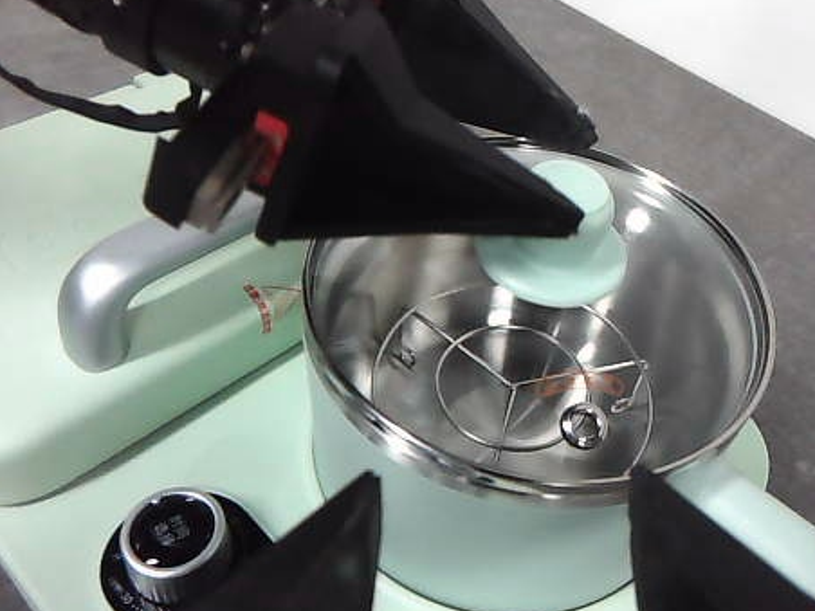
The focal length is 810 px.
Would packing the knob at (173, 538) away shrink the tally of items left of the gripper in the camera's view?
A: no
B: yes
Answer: B
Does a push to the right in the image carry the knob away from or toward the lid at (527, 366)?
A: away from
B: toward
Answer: B
